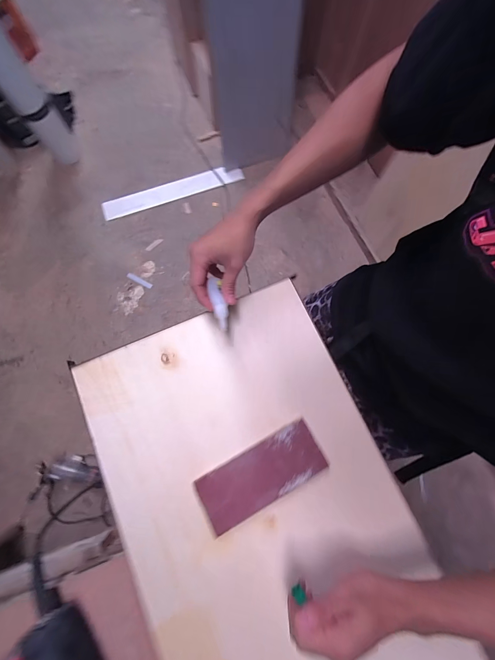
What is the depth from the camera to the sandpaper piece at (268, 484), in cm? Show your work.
Edge pixels: (204, 509), (316, 441)
Actual size parallel to the image plane ≈ 18.6 cm
Apparent size = √((316 − 204)² + (509 − 441)²) = 131 px
Focal length ≈ 270 px
Distance from the camera = focal length × actual size ÷ apparent size = 270 × 18.6 ÷ 131 = 38.3 cm
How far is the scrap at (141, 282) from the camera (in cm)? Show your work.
Edge pixels: (127, 273), (151, 287)
Actual size parallel to the image plane ≈ 14.3 cm
Apparent size = √((151 − 127)² + (287 − 273)²) = 28 px
Distance from the camera = focal length × actual size ÷ apparent size = 270 × 14.3 ÷ 28 = 137.9 cm
